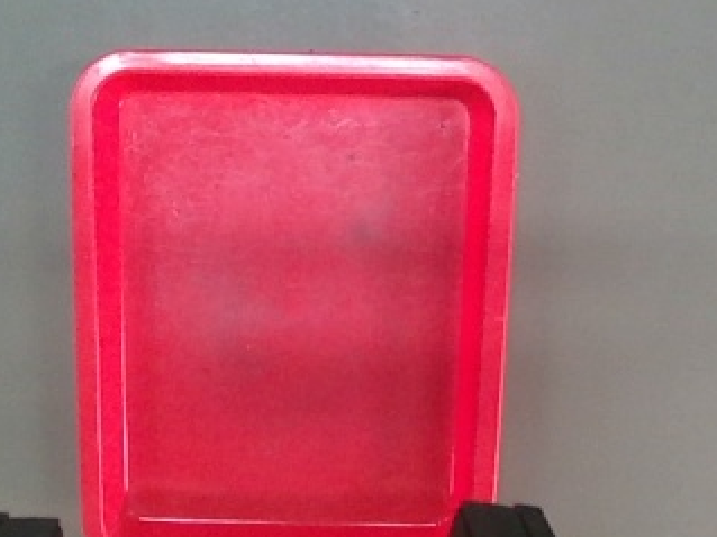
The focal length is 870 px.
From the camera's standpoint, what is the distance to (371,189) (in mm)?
548

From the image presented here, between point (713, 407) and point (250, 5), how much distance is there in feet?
1.302

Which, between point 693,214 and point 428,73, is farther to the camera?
point 693,214

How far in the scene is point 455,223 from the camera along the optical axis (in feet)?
1.818

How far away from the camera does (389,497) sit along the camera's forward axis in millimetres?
588

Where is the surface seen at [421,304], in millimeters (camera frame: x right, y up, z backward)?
(40, -23, -563)

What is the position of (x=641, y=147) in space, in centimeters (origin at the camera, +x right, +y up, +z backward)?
(17.7, 7.6, -55.1)

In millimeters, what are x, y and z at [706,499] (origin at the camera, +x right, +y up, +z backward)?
(234, -156, -599)

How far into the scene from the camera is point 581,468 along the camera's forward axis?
59.1 centimetres

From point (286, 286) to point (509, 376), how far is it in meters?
0.157

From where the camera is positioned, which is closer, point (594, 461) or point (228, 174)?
point (228, 174)

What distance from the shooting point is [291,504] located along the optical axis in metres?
0.586

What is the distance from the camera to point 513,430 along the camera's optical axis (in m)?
0.583

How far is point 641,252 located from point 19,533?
0.460m

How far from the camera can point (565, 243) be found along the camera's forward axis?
56.1 cm

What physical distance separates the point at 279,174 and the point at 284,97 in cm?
4.7

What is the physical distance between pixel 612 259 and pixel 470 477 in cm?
16.7

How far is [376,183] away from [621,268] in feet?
0.547

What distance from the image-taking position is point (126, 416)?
0.569m

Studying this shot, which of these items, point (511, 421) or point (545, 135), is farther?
point (511, 421)

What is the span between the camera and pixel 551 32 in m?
0.535
